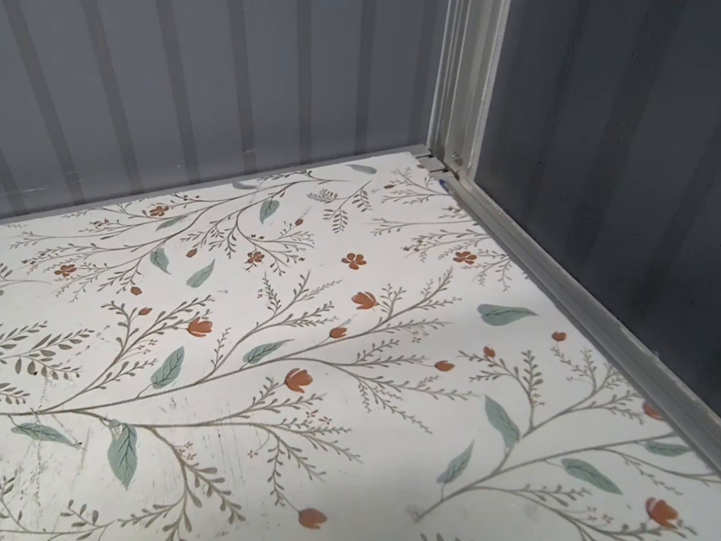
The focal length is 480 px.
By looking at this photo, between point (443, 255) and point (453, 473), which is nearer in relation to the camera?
point (453, 473)

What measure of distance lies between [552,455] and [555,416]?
0.022m

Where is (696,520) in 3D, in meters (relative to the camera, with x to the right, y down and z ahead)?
(0.134, 0.097, 0.225)

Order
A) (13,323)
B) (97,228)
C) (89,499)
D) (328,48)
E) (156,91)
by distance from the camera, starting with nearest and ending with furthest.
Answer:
(89,499)
(13,323)
(97,228)
(156,91)
(328,48)

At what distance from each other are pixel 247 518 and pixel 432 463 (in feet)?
0.294

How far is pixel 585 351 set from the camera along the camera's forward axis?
29.4 cm

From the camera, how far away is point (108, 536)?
7.39 inches

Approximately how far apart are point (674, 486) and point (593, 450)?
0.031 m

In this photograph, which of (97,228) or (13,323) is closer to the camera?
(13,323)

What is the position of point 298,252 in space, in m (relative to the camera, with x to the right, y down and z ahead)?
(-0.047, -0.011, 0.352)

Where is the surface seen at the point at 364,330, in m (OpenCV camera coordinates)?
(0.000, 0.034, 0.295)

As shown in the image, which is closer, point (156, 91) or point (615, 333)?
point (615, 333)

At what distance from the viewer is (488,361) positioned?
283mm

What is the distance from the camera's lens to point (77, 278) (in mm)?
318

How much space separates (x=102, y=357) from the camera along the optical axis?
0.866 ft

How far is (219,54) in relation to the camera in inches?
16.09

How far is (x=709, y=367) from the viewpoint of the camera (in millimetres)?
318

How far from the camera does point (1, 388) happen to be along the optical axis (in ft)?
0.789

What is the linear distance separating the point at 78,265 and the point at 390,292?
228mm

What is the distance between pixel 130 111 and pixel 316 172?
0.172 meters

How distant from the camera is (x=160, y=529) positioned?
193 millimetres

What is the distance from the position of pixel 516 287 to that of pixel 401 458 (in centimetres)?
14.5

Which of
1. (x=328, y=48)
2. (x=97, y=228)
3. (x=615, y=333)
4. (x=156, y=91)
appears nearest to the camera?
(x=615, y=333)
